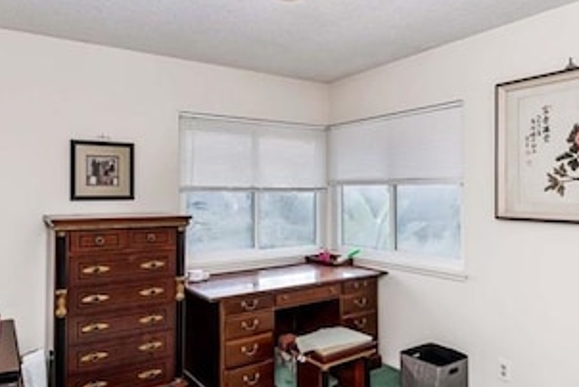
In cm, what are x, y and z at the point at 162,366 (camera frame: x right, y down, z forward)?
(-79, 109, 305)

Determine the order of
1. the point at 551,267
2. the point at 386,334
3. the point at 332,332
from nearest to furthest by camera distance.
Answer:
1. the point at 551,267
2. the point at 332,332
3. the point at 386,334

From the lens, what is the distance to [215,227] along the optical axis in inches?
155

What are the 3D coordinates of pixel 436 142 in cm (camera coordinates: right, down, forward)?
(105, -36, 348)

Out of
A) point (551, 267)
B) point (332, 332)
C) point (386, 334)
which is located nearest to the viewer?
point (551, 267)

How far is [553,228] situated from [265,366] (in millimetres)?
1934

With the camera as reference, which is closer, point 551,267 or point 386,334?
point 551,267

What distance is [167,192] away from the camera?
11.9 ft

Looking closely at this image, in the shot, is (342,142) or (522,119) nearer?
(522,119)

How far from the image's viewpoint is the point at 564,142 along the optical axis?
2.64 m

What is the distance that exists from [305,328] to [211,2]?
97.2 inches

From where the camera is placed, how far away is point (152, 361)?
3.02 m

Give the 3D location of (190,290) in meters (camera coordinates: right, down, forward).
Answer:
(-0.65, 0.65, 3.27)

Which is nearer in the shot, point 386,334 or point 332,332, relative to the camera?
point 332,332

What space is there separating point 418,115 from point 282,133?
1.20 metres

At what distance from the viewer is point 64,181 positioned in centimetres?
323

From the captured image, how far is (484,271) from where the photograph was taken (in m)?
3.08

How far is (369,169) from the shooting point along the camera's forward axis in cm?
403

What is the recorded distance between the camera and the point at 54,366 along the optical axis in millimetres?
2777

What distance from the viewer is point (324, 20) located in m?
2.87

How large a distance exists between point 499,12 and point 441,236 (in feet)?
5.03

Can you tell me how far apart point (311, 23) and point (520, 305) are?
2.09 meters

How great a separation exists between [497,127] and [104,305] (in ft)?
8.44
